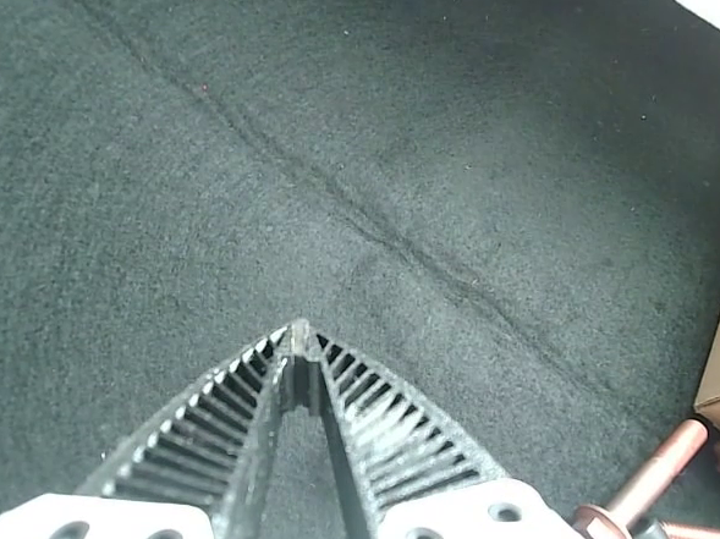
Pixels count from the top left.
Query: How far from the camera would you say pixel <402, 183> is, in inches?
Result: roughly 9.2 inches
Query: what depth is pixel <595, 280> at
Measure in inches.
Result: roughly 9.3 inches
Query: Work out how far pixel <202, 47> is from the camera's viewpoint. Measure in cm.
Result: roughly 24.4 centimeters
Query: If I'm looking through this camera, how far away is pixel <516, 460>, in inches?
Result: roughly 7.4 inches
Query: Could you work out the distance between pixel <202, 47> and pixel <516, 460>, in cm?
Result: roughly 21.0 centimeters
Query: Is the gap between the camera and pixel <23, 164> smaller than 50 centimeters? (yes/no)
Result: yes
